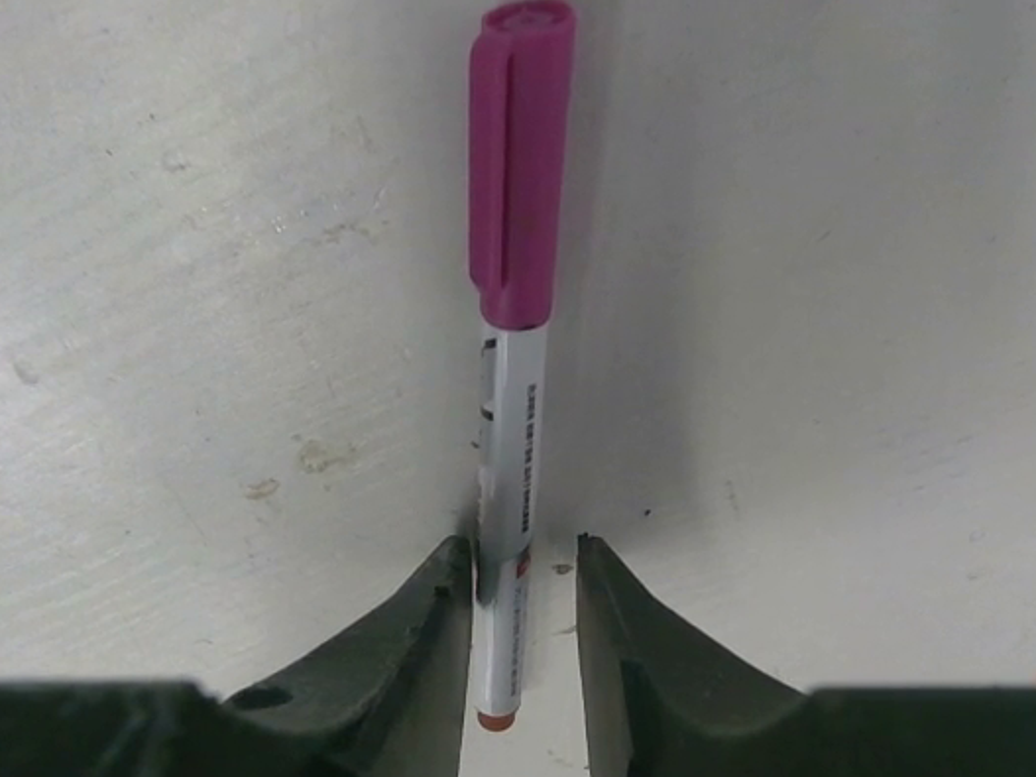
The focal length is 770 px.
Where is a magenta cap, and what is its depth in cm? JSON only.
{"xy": [521, 50], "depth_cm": 9.3}
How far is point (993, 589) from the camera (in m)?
0.17
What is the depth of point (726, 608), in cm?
16.6
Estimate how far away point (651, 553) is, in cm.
15.5
